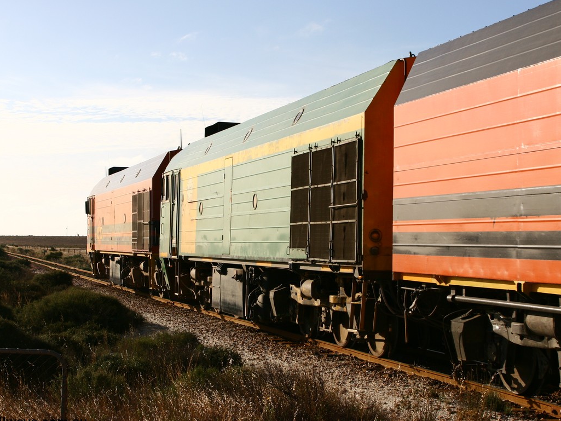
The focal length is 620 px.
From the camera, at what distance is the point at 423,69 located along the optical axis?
813cm

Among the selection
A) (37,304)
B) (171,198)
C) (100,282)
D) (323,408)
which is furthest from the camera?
(100,282)

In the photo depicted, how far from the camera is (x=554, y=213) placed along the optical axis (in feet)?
19.0

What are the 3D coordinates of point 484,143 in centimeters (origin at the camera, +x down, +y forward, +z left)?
(-73, 666, -221)

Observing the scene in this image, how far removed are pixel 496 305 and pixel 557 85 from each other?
7.63ft

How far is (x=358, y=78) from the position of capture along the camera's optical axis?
32.3 ft

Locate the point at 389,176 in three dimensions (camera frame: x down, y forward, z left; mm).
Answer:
(-492, 8917, -1578)

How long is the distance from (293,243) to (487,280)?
4.52 m

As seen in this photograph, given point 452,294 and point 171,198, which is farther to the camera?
point 171,198

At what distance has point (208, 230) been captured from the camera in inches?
581

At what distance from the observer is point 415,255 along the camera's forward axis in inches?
300

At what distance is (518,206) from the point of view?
6173mm

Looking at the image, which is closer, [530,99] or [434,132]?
[530,99]

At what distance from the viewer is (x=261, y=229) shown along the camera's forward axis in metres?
11.9

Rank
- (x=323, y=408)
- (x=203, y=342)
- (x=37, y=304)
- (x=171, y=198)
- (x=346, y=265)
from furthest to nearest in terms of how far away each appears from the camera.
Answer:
(x=171, y=198)
(x=37, y=304)
(x=203, y=342)
(x=346, y=265)
(x=323, y=408)

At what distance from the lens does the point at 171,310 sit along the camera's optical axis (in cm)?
1754

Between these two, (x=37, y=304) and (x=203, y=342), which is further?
(x=37, y=304)

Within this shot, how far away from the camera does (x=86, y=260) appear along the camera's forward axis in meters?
50.9

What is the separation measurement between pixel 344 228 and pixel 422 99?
7.66ft

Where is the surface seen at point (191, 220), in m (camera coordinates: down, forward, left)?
(0.25, 15.95, 2.30)

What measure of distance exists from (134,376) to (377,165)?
14.7 ft

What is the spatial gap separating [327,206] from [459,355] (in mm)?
3231

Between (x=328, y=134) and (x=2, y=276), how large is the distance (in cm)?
1629
